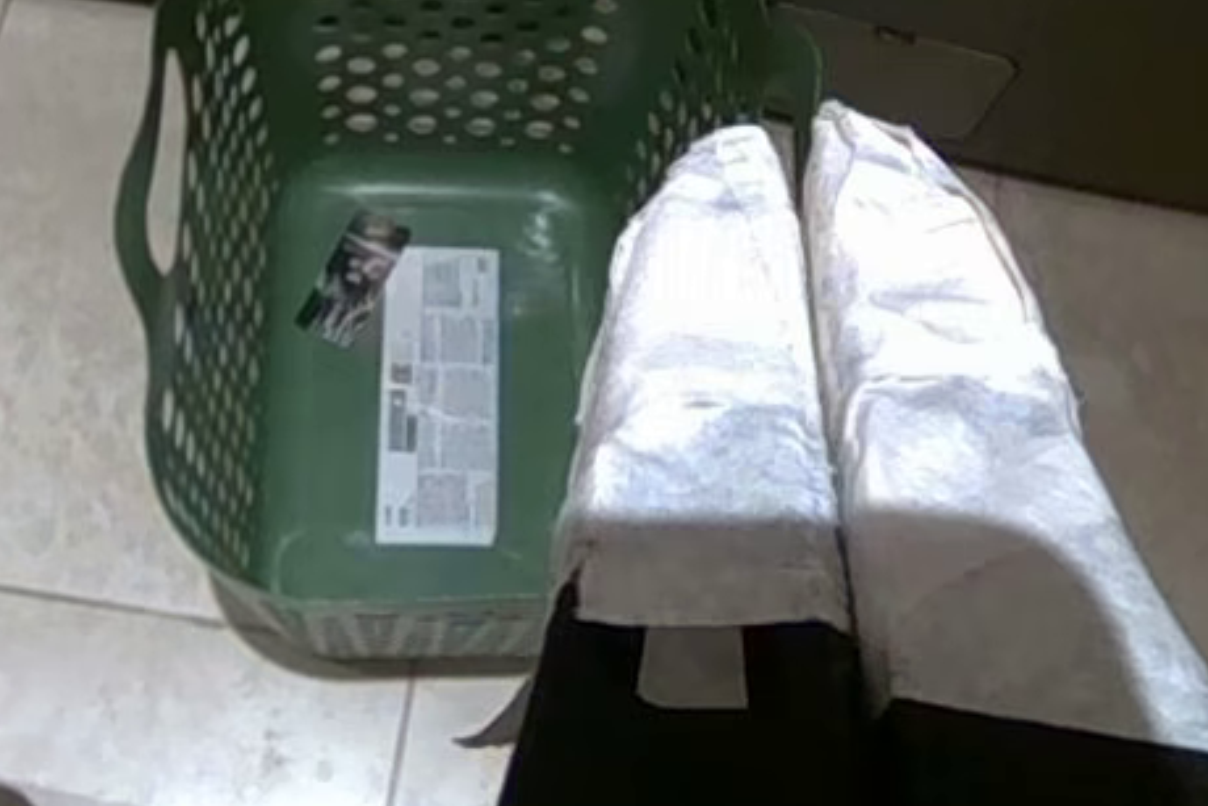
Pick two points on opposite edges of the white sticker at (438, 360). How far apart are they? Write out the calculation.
True size ~ 19.0 cm
Opposite edges: (435, 545), (440, 248)
Size in the image = sqrt((440 - 435)**2 + (545 - 248)**2) = 297 px
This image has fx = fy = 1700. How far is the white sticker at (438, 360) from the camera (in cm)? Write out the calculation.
Depth = focal length * true size / size in the image = 1700 * 19.0 / 297 = 108.8 cm
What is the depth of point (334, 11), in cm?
95.1
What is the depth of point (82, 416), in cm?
100.7
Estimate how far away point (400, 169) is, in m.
1.089
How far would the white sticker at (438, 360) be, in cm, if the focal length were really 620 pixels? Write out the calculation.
Depth = focal length * true size / size in the image = 620 * 19.0 / 297 = 39.7 cm
